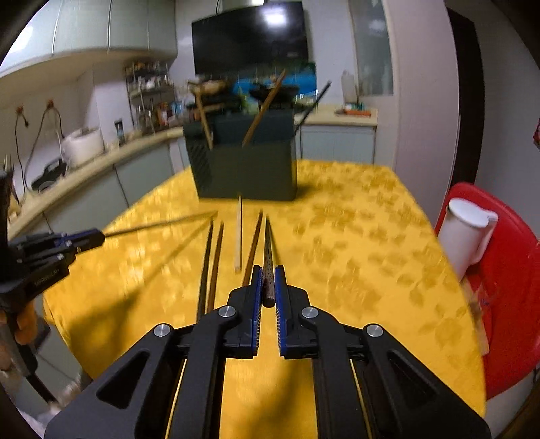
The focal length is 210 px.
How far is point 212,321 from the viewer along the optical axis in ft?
0.215

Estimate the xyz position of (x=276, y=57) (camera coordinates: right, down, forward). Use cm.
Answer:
(5.5, -110.6, 108.1)

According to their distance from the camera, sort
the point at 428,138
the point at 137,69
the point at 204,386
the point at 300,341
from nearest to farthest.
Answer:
the point at 204,386, the point at 300,341, the point at 428,138, the point at 137,69

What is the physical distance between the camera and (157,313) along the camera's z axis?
0.650ft

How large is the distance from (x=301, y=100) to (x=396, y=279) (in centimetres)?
147.8

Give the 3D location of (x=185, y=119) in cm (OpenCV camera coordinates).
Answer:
(-61.5, -75.6, 132.4)

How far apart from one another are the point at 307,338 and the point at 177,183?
58.8 cm

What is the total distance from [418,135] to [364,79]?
2.221 ft

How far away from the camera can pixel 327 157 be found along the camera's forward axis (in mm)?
1005

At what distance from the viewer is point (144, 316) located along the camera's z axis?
0.635 ft

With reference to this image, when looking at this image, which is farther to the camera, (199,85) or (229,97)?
(229,97)

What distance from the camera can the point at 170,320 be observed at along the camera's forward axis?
0.192 meters

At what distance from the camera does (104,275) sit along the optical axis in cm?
25.0

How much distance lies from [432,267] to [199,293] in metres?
0.304

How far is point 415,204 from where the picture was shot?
0.345m

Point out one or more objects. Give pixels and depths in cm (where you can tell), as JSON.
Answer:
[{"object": "dark patterned chopstick", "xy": [268, 250]}, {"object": "red chair", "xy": [506, 287]}, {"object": "holder", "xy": [243, 162], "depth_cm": 36.2}, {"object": "white lidded jug", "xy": [465, 233]}]

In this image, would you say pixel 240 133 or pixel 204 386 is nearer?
pixel 204 386

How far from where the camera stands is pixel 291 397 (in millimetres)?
122
